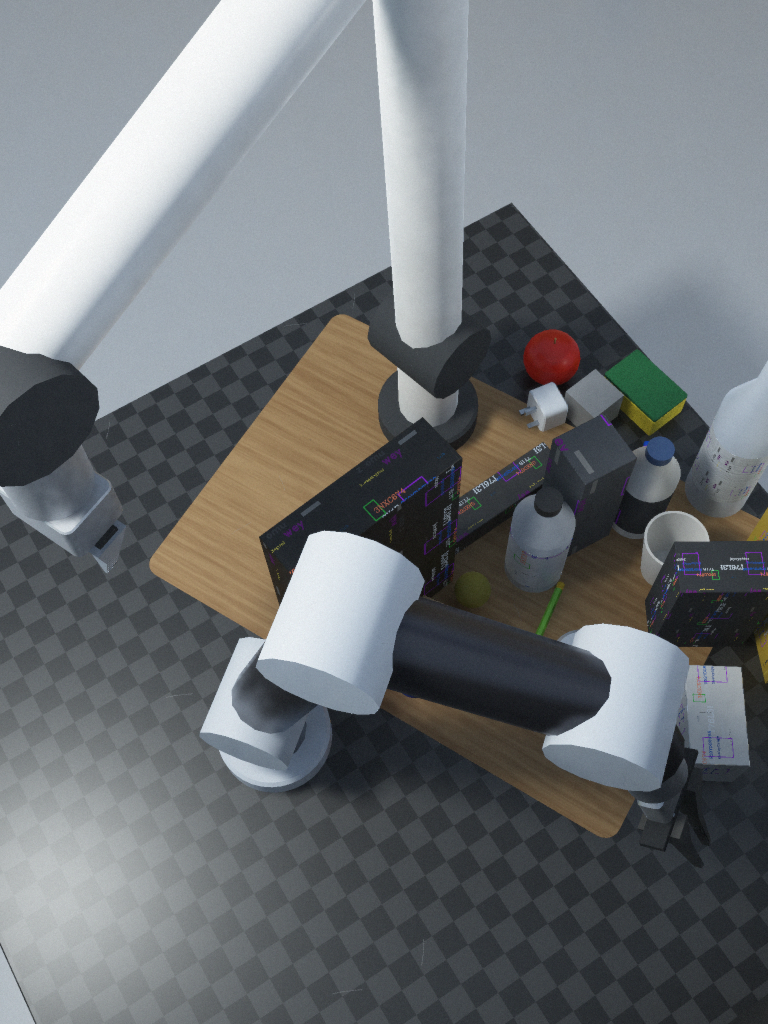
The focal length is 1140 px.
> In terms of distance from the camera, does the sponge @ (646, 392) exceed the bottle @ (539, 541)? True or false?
True
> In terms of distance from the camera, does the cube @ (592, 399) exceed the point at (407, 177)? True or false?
True
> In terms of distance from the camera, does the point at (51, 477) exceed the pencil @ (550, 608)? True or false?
False
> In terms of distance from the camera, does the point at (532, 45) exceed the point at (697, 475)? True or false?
True
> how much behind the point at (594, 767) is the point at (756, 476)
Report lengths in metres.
0.39
